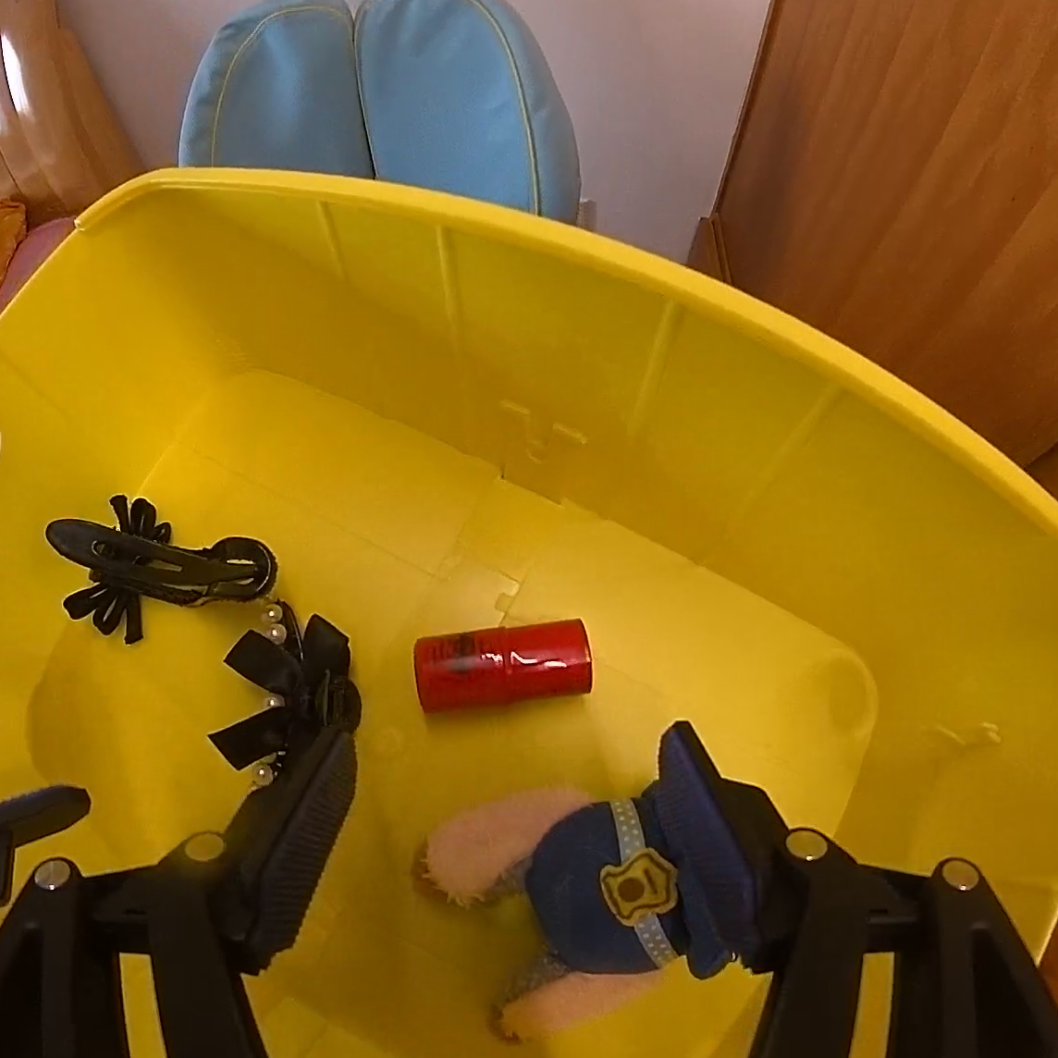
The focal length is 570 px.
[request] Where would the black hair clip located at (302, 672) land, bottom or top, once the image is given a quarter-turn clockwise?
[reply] Top
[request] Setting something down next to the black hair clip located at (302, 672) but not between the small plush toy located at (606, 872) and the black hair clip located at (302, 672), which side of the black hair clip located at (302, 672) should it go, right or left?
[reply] Left
